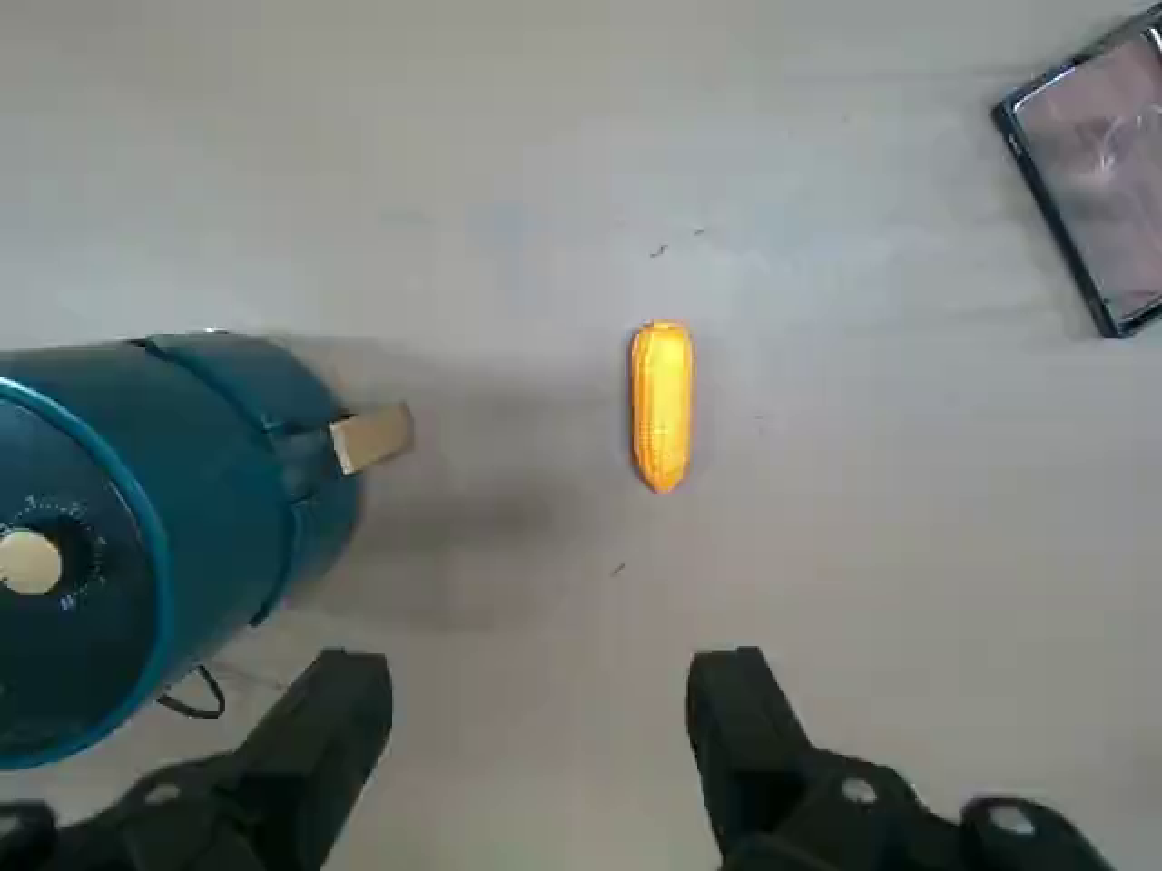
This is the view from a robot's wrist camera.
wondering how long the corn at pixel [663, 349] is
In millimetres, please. 135 mm
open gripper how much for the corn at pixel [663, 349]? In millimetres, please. 45 mm
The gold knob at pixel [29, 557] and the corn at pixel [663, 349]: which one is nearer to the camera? the gold knob
